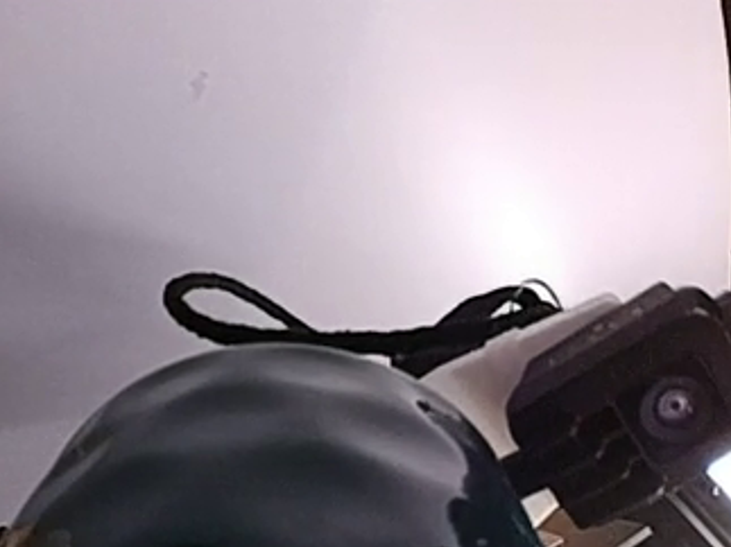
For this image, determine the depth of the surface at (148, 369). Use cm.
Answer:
71.4 centimetres.
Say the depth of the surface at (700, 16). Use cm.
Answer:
75.4 centimetres.
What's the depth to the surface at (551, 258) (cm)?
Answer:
79.7 centimetres.
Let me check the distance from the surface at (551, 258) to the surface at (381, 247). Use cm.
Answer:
18.7 centimetres.
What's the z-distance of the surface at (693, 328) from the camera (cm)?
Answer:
14.2 centimetres.
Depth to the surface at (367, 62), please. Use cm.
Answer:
67.9 centimetres.
